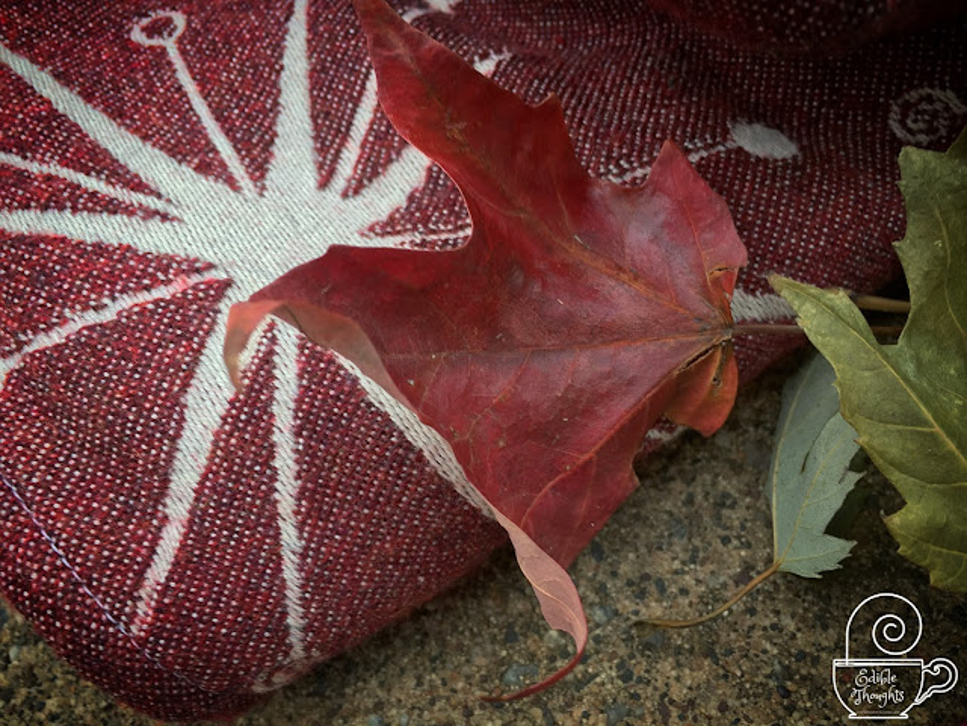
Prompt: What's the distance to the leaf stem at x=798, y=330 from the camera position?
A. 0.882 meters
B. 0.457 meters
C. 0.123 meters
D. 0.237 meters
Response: D.

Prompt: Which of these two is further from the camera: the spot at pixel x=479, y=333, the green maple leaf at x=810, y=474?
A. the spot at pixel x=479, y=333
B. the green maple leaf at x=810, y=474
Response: B.

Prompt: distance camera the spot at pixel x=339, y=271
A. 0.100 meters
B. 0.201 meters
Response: B.

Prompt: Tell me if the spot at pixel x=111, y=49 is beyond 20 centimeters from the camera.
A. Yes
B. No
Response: A.

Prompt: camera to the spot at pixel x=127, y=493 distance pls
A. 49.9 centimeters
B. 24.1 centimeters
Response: B.

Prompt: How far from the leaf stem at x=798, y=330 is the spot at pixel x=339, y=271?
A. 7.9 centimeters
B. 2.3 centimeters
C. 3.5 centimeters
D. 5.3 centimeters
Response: A.

